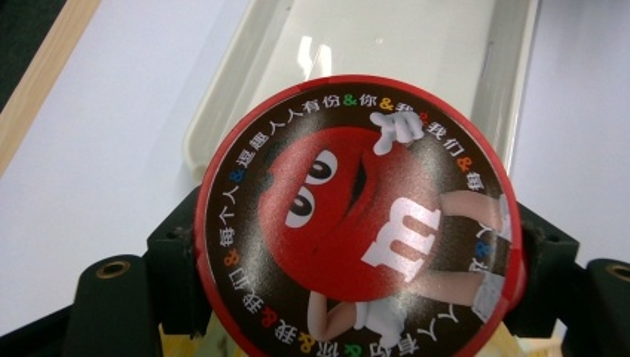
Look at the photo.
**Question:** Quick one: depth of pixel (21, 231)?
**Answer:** approximately 28.4 centimeters

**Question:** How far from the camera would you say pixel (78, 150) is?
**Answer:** approximately 29.9 centimeters

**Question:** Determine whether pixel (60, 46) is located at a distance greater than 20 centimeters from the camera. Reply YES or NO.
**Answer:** YES

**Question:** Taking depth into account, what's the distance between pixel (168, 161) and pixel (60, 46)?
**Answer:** approximately 21.2 centimeters

